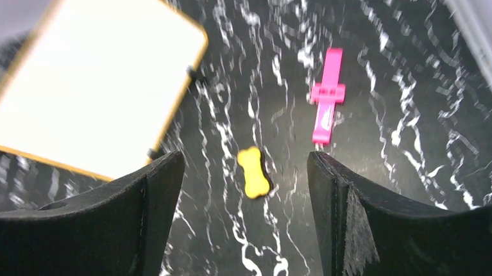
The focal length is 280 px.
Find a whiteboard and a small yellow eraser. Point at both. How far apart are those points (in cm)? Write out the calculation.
Whiteboard: at (83, 106), depth ≈ 39.7 cm
Small yellow eraser: at (249, 157), depth ≈ 41.6 cm
Offset across the image ≈ 25.0 cm
Depth offset = 41.6 - 39.7 = 1.9 cm
Distance = √(offset across the image² + depth offset²) = √(25.0² + 1.9²) = 25.1 cm
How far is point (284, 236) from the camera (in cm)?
38.8
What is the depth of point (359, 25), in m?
0.461
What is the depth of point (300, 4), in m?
0.507
